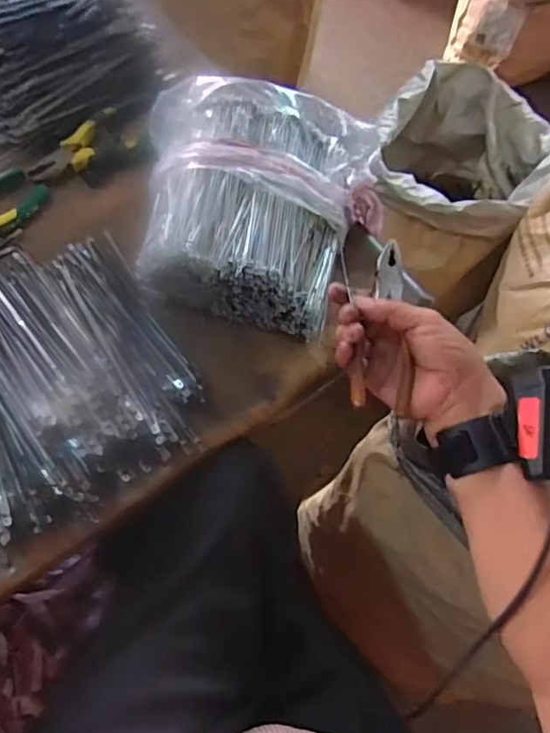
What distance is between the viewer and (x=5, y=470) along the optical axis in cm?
40.9

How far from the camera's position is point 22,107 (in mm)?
563

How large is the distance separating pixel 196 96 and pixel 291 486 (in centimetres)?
78.6

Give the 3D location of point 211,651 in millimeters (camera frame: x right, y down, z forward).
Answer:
(-50, 223, 409)

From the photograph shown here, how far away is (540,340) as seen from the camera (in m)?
0.733

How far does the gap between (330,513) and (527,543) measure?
400 mm

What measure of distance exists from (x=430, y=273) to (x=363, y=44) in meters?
1.004

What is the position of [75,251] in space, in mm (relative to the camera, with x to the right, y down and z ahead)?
(-190, -107, 518)

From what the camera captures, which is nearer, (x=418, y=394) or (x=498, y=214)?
(x=418, y=394)

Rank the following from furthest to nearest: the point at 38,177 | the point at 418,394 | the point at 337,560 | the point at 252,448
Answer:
the point at 337,560 → the point at 38,177 → the point at 252,448 → the point at 418,394

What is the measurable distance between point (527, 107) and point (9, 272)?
0.900m

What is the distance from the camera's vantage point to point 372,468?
638mm

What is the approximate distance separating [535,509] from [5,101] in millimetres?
597

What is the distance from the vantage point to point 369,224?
59.1 centimetres

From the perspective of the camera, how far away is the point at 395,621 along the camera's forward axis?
0.737m

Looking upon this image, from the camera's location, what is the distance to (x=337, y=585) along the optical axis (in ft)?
2.779

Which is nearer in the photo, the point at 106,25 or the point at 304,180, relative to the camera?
the point at 304,180

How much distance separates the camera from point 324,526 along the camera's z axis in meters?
0.776

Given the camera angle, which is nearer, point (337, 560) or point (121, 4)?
point (121, 4)

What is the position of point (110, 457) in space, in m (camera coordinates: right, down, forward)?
(-0.136, 0.076, 0.438)

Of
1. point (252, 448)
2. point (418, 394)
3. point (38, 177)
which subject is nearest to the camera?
point (418, 394)

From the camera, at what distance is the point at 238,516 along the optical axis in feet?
1.515

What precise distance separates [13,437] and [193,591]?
189 mm
